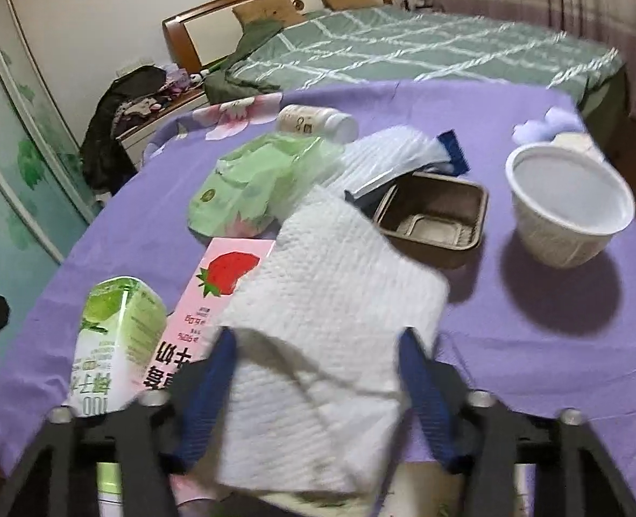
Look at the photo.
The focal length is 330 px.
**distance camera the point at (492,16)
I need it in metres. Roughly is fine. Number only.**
2.08

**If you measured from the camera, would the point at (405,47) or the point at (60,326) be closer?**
point at (60,326)

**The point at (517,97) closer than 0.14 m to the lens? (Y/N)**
N

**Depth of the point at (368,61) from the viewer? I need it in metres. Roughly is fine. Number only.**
1.16

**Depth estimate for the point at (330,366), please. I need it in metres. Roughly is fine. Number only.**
0.11

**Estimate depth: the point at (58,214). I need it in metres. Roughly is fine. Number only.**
1.10

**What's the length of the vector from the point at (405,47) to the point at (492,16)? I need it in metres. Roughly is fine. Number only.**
1.88

